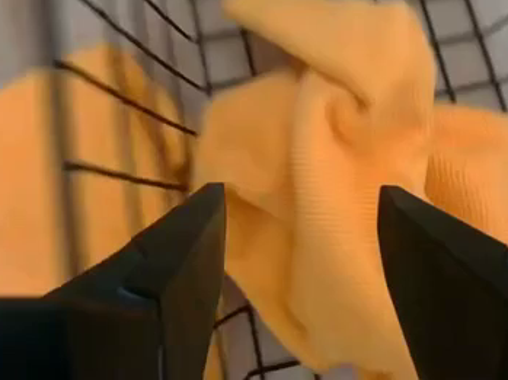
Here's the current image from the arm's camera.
The axial distance from the jaws to the crumpled orange towel at pixel (347, 104) is 6.7 centimeters.
Measured sideways from the fingers, the position of the crumpled orange towel at pixel (347, 104) is 2.0 centimeters right.
On the wrist cam picture, the crumpled orange towel at pixel (347, 104) is away from where the fingers aim, vertically, by 0.1 centimeters up.
